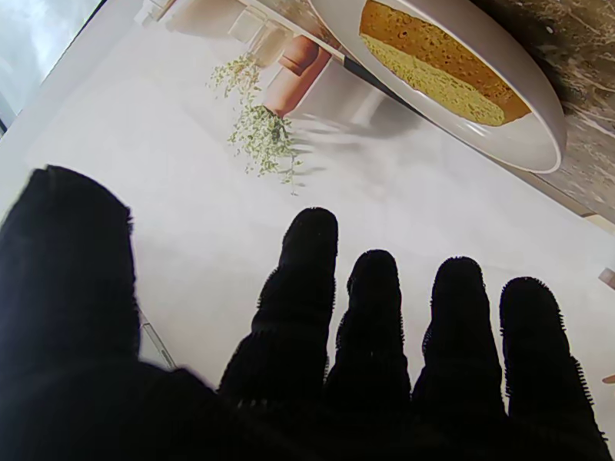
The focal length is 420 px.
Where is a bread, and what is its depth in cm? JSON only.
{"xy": [410, 44], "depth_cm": 33.9}
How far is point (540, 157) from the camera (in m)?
0.359
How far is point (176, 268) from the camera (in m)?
0.855
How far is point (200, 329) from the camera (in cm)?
80.3
